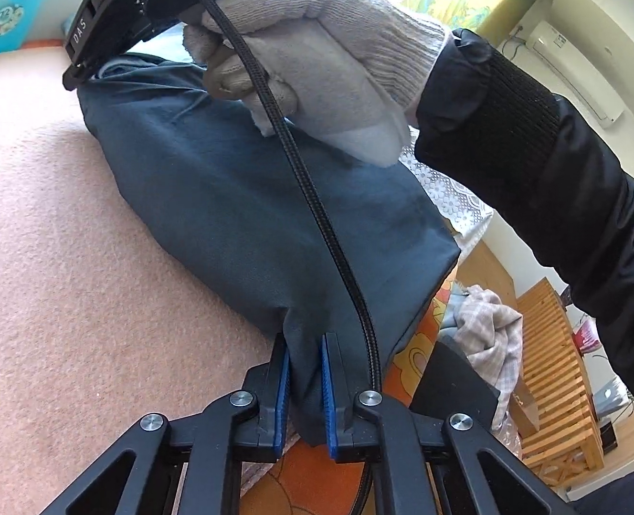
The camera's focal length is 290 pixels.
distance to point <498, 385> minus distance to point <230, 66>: 53.7 cm.
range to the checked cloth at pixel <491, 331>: 64.5 cm.
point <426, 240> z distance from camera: 23.8 cm.
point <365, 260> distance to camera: 18.9 cm.
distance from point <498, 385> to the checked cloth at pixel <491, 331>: 18.1 cm.
